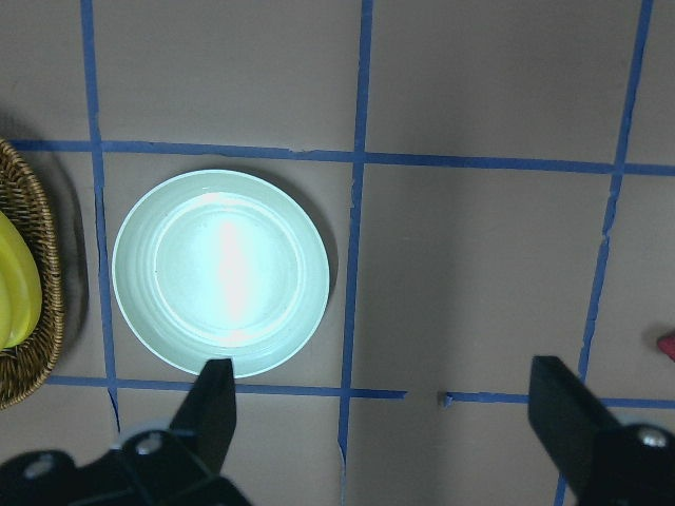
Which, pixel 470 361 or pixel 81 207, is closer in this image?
pixel 81 207

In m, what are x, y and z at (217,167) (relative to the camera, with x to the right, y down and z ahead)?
(-0.117, -0.077, 0.449)

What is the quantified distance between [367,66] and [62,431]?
18.83 inches

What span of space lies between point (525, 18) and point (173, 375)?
46.9 cm

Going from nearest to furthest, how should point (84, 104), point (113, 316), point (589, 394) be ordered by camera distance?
1. point (589, 394)
2. point (84, 104)
3. point (113, 316)

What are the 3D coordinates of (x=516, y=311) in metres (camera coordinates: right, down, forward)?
(0.167, 0.059, 0.483)

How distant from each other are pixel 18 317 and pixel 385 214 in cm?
34.1

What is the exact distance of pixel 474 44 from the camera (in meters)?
0.426

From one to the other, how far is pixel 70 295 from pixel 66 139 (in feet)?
0.489

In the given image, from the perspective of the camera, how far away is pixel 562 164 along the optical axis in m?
0.450

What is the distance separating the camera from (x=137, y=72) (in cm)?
43.0

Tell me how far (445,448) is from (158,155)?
0.410 metres

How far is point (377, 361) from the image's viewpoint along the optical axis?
0.495 m

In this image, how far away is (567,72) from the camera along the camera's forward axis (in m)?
0.431

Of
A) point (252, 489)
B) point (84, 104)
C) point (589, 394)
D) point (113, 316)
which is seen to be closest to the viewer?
point (589, 394)

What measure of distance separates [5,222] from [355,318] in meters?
0.324

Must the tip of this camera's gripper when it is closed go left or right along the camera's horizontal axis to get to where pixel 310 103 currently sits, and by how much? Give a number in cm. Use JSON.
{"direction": "left", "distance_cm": 4.3}

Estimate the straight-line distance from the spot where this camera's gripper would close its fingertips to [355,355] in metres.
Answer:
0.341

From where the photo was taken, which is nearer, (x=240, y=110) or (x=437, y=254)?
(x=240, y=110)

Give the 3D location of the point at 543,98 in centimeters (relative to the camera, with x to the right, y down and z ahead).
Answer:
(17.5, -13.5, 43.6)

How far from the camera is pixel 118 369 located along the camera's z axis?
496 millimetres

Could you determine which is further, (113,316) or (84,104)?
(113,316)

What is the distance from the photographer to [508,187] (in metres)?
0.455

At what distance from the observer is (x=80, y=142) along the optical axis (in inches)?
17.47

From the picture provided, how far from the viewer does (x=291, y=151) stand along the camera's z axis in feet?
1.464

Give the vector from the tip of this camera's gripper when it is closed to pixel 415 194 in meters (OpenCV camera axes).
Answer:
(0.052, -0.091, 0.297)

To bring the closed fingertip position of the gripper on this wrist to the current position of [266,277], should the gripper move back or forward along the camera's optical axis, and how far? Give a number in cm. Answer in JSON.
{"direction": "forward", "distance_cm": 30.9}
